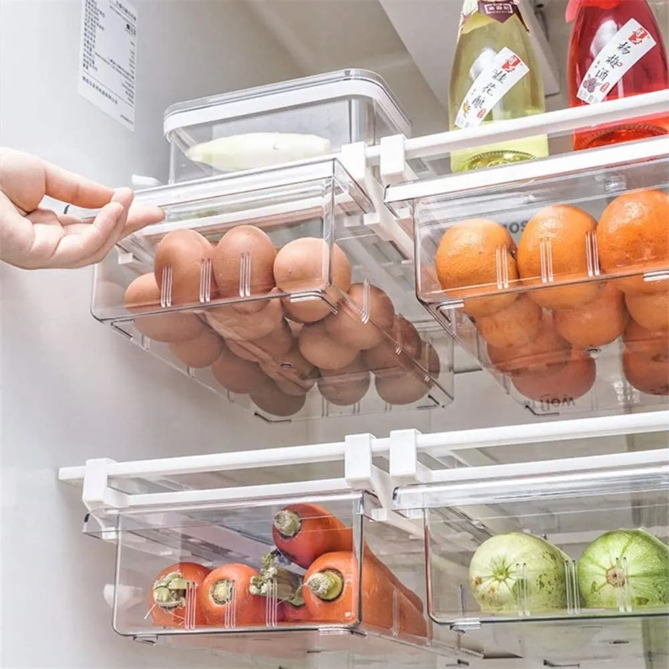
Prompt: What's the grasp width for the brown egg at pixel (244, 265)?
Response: Around 46 mm

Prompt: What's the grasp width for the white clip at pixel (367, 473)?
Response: Around 25 mm

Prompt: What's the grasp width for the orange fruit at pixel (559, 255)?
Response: Around 74 mm

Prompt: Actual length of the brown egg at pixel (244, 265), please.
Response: Around 65 mm

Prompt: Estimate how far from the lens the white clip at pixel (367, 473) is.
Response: Around 1060 mm

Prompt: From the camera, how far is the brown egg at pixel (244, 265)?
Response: Around 1089 mm

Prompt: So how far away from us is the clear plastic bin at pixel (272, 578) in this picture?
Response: Around 1068 mm

